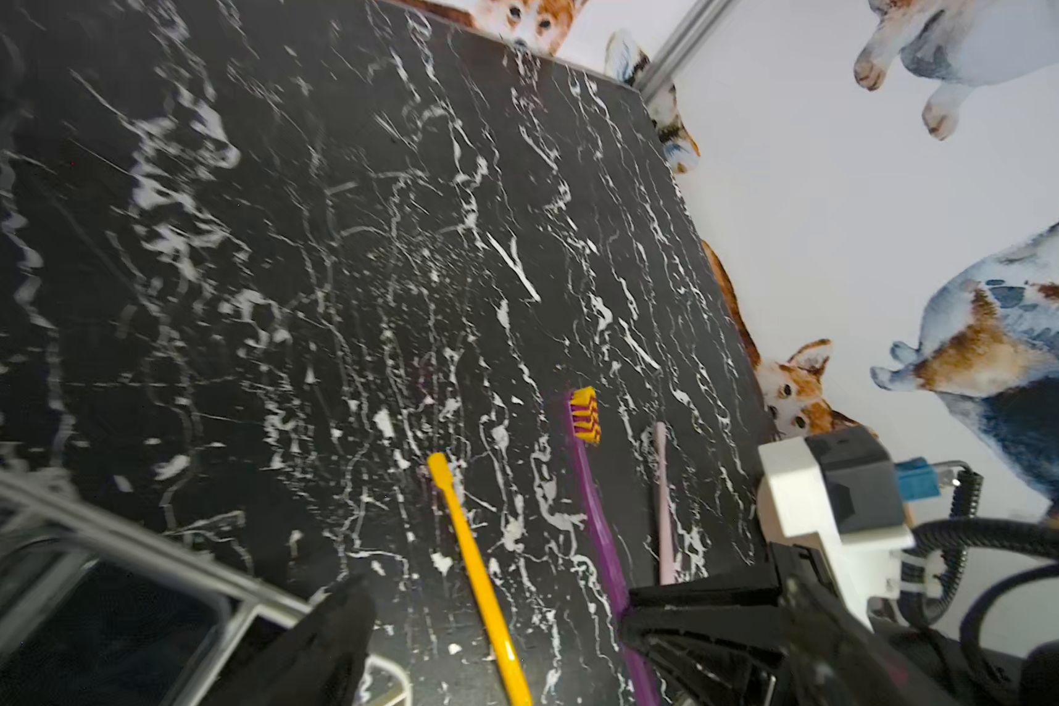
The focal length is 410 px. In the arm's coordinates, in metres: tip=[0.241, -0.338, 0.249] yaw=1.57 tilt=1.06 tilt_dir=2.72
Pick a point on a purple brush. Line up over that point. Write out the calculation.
Purple brush: pixel (582, 425)
Going straight down, the gripper lands at: (366, 583)
Gap right in the picture ≈ 0.160 m
Gap up in the picture ≈ 0.124 m
Picture right, in the arm's axes = (cos(yaw), sin(yaw)) = (cos(1.57), sin(1.57)) = (0.001, 1.000)
Picture up, in the arm's axes = (-sin(yaw), cos(yaw)) = (-1.000, 0.001)
Move = gap right × picture right + gap up × picture up = 0.160 × (0.001, 1.000) + 0.124 × (-1.000, 0.001) = (-0.124, 0.160) m
Goal = tip + move = (0.241, -0.338) + (-0.124, 0.160) = (0.117, -0.178) m
Length of the move = √((-0.124)² + 0.160²) = 0.202 m
Lined up before the move (within 0.02 m)? 0.202 ≥ 0.02, so no
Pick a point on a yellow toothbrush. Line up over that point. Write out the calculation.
Yellow toothbrush: pixel (438, 464)
Going straight down, the gripper lands at: (366, 583)
Gap right in the picture ≈ 0.031 m
Gap up in the picture ≈ 0.073 m
Picture right, in the arm's axes = (cos(yaw), sin(yaw)) = (cos(1.57), sin(1.57)) = (0.001, 1.000)
Picture up, in the arm's axes = (-sin(yaw), cos(yaw)) = (-1.000, 0.001)
Move = gap right × picture right + gap up × picture up = 0.031 × (0.001, 1.000) + 0.073 × (-1.000, 0.001) = (-0.073, 0.031) m
Goal = tip + move = (0.241, -0.338) + (-0.073, 0.031) = (0.168, -0.307) m
Length of the move = √((-0.073)² + 0.031²) = 0.079 m
Lined up before the move (within 0.02 m)? 0.079 ≥ 0.02, so no
